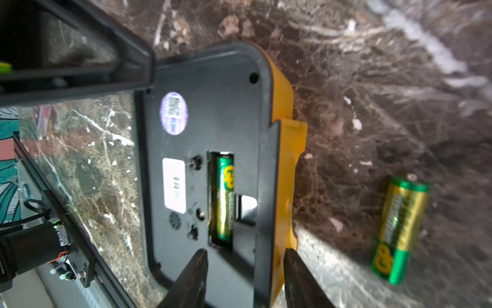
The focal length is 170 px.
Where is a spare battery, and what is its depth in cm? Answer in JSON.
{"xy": [399, 229], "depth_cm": 7.9}
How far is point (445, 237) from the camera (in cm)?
8.1
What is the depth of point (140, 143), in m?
0.12
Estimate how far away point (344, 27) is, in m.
0.09
